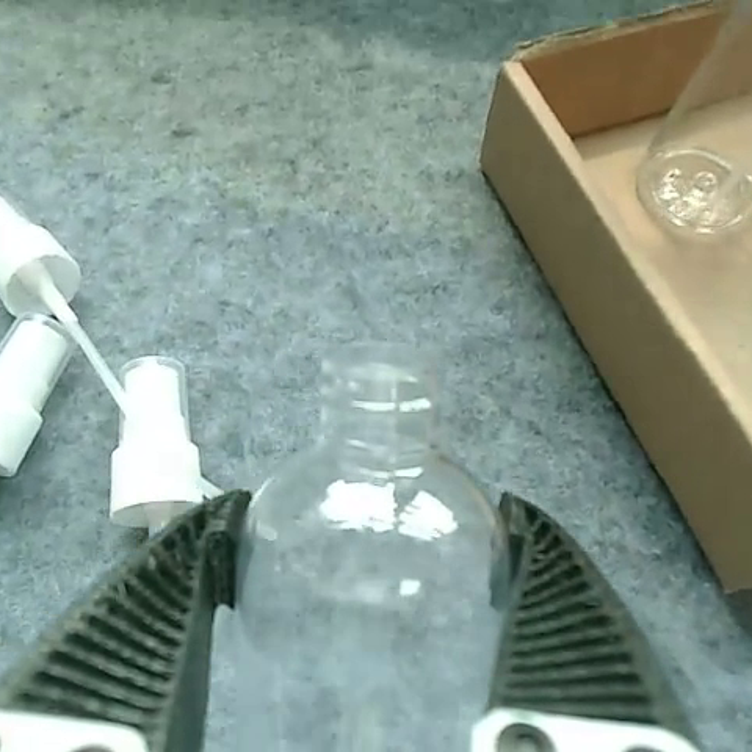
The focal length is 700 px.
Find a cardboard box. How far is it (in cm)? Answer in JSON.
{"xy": [696, 332], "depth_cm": 16.5}
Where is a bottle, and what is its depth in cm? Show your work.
Location: (372, 583)
Opposite edges: (240, 548), (506, 548)
Size in pixels = 506 - 240 = 266 px
Real size ~ 4.3 cm
Distance = focal length * real size / size in pixels = 700 * 4.3 / 266 = 11.3 cm
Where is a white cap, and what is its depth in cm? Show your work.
Location: (157, 458)
Opposite edges: (119, 441), (191, 441)
Size in pixels = 191 - 119 = 72 px
Real size ~ 1.8 cm
Distance = focal length * real size / size in pixels = 700 * 1.8 / 72 = 17.5 cm
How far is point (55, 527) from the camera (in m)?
0.186
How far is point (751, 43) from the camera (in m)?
0.183
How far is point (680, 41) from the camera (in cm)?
22.3
